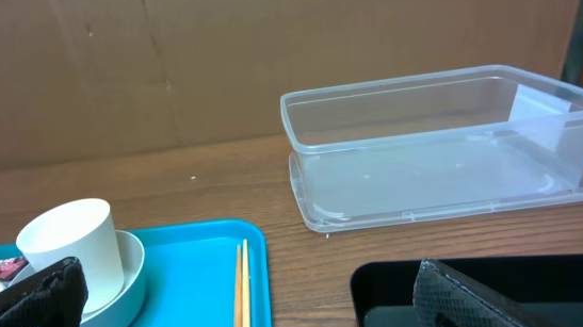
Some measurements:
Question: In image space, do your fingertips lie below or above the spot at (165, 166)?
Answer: below

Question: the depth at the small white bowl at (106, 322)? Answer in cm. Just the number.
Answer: 27.0

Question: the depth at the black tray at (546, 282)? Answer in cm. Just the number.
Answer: 25.5

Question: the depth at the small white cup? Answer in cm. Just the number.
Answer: 27.8

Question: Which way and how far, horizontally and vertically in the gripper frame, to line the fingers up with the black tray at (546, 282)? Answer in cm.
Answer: right 22.1, then down 12.5

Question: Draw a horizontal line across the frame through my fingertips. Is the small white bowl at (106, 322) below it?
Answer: yes

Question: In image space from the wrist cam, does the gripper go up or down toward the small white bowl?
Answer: down

